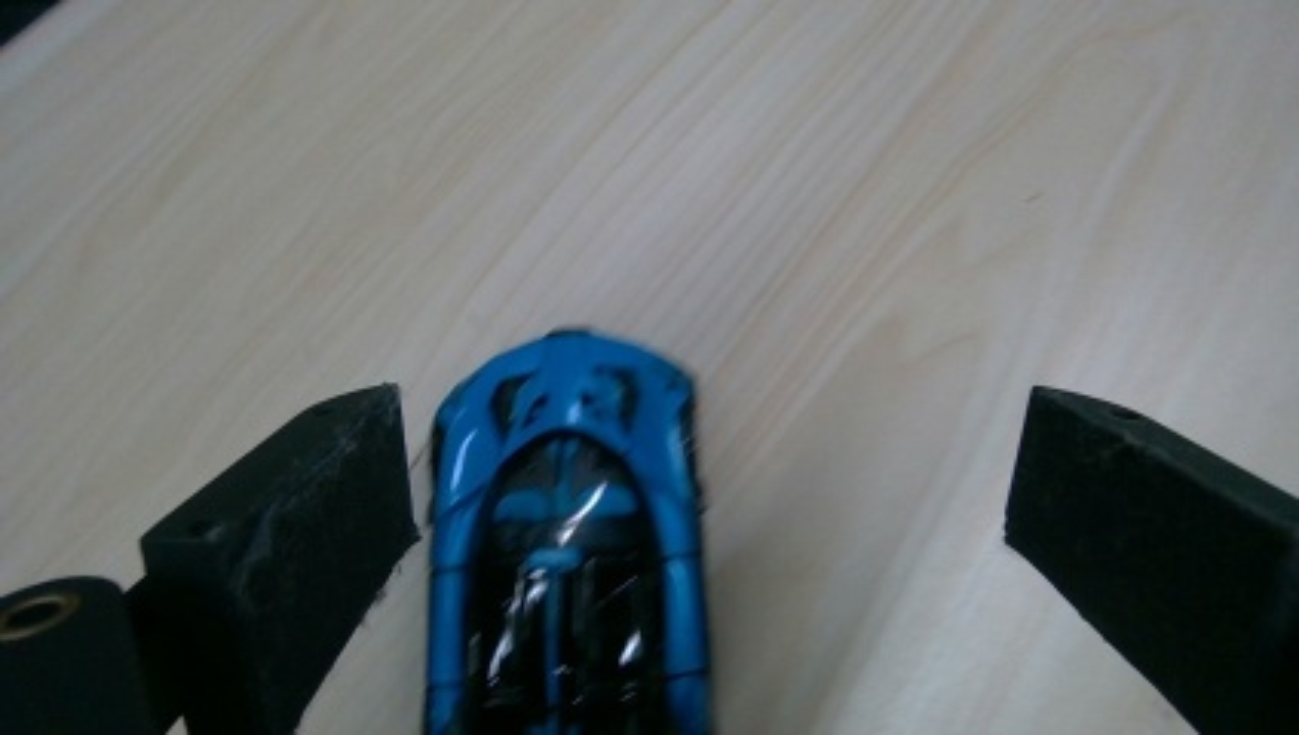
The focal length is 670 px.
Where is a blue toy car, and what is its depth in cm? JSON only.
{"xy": [565, 595], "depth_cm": 14.3}
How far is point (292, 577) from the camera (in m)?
0.067
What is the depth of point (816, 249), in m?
0.203
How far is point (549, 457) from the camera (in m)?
0.159
